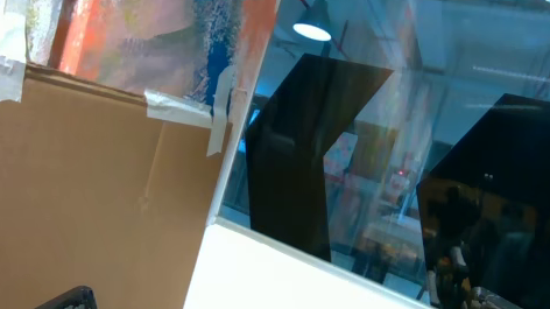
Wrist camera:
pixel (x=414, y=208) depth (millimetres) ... 723
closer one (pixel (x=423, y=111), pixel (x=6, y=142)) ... pixel (x=6, y=142)
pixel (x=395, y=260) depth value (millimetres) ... 737
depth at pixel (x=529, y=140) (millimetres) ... 652
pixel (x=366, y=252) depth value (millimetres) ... 760
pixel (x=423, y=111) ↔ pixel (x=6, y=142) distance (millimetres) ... 660
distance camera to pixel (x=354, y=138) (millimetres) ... 769
